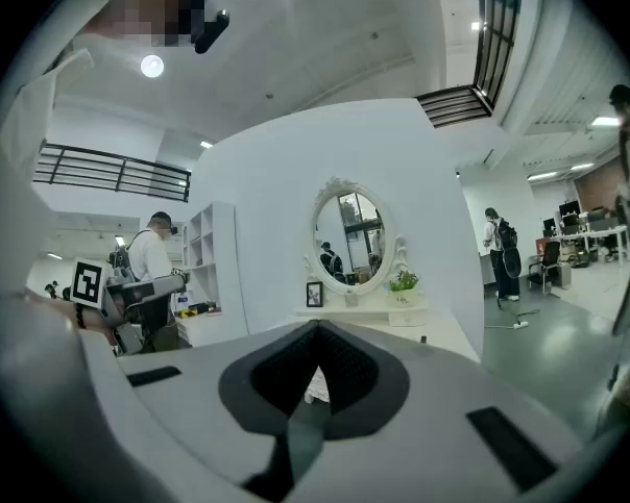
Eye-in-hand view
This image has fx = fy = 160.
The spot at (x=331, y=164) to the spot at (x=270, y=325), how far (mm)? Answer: around 1418 mm
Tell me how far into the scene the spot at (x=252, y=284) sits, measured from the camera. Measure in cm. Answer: around 146.5 cm
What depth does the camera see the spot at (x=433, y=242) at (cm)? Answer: around 68.9 cm
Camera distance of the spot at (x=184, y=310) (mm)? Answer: around 1327 mm
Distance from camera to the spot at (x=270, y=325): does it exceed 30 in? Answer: yes
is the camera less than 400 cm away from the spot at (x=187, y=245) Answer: yes
